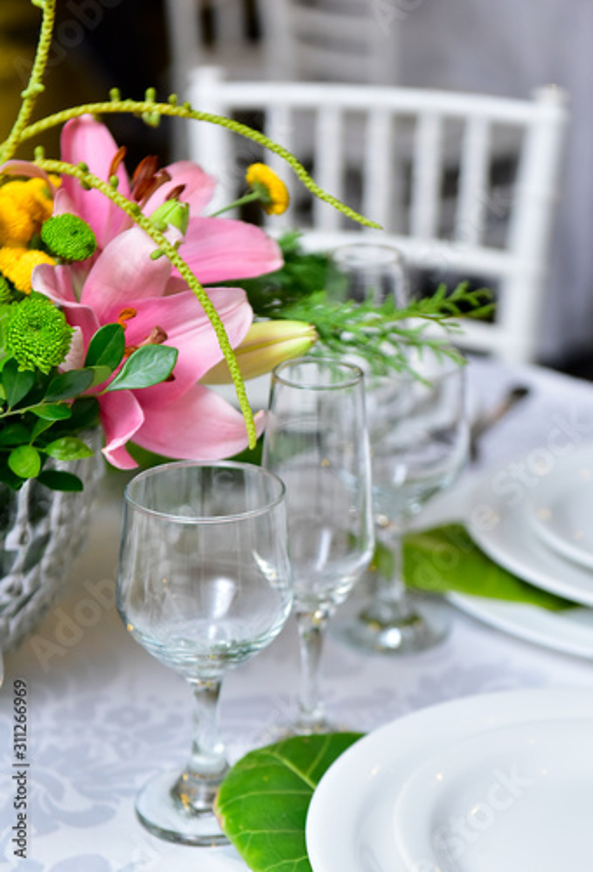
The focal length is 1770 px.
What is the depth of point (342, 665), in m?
0.926
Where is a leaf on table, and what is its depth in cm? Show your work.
Pixel: (466, 569)
Edges: (405, 546), (572, 607)
Size in the image = sqrt((572 - 405)**2 + (607 - 546)**2) = 178 px
Physical size ~ 10.0 cm
Distance = focal length * physical size / size in the image = 1770 * 10.0 / 178 = 99.4 cm
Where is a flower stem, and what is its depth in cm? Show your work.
Pixel: (203, 117)
Edges: (32, 124), (377, 225)
Size in the image = sqrt((377 - 32)**2 + (225 - 124)**2) = 359 px
Physical size ~ 15.7 cm
Distance = focal length * physical size / size in the image = 1770 * 15.7 / 359 = 77.4 cm
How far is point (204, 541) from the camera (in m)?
0.743
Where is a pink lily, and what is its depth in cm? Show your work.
Pixel: (156, 321)
Edges: (103, 250), (211, 459)
Size in the image = sqrt((211 - 103)**2 + (459 - 250)**2) = 235 px
Physical size ~ 10.7 cm
Distance = focal length * physical size / size in the image = 1770 * 10.7 / 235 = 80.6 cm
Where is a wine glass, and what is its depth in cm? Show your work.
Pixel: (201, 609)
Edges: (184, 843), (211, 466)
Size in the image = sqrt((211 - 184)**2 + (843 - 466)**2) = 378 px
Physical size ~ 16.4 cm
Distance = focal length * physical size / size in the image = 1770 * 16.4 / 378 = 76.8 cm
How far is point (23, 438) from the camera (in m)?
0.789
